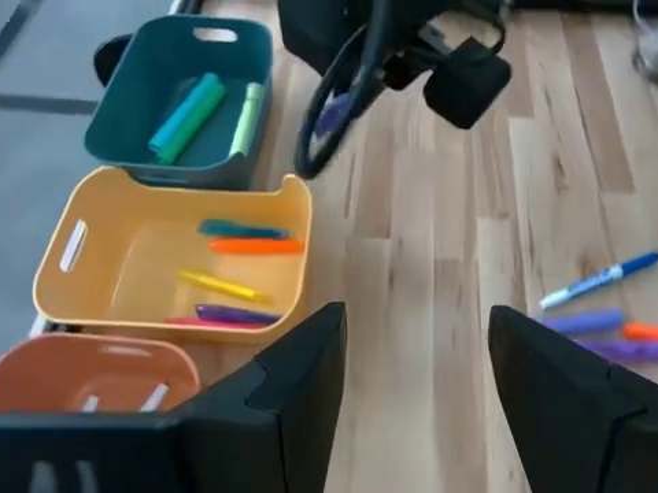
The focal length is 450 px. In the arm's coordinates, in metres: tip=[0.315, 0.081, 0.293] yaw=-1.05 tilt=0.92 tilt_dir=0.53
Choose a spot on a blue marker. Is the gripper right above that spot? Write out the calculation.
Blue marker: pixel (618, 271)
Where the gripper would land: (405, 470)
Offset right in the image ≈ 0.210 m
Offset up in the image ≈ 0.170 m
Image right, in the arm's axes = (cos(yaw), sin(yaw)) = (cos(-1.05), sin(-1.05)) = (0.498, -0.867)
Image up, in the arm's axes = (-sin(yaw), cos(yaw)) = (0.867, 0.498)
Move = offset right × image right + offset up × image up = 0.210 × (0.498, -0.867) + 0.170 × (0.867, 0.498) = (0.252, -0.097) m
New position = tip + move = (0.315, 0.081) + (0.252, -0.097) = (0.567, -0.016) m
Distance to move = √(0.252² + (-0.097)²) = 0.270 m
Lined up (within 0.02 m)? 0.270 ≥ 0.02, so no
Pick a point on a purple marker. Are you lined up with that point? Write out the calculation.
Purple marker: pixel (624, 351)
Where the gripper would land: (405, 470)
Offset right in the image ≈ 0.193 m
Offset up in the image ≈ 0.092 m
Image right, in the arm's axes = (cos(yaw), sin(yaw)) = (cos(-1.05), sin(-1.05)) = (0.498, -0.867)
Image up, in the arm's axes = (-sin(yaw), cos(yaw)) = (0.867, 0.498)
Move = offset right × image right + offset up × image up = 0.193 × (0.498, -0.867) + 0.092 × (0.867, 0.498) = (0.176, -0.122) m
New position = tip + move = (0.315, 0.081) + (0.176, -0.122) = (0.491, -0.041) m
Distance to move = √(0.176² + (-0.122)²) = 0.214 m
Lined up (within 0.02 m)? 0.214 ≥ 0.02, so no
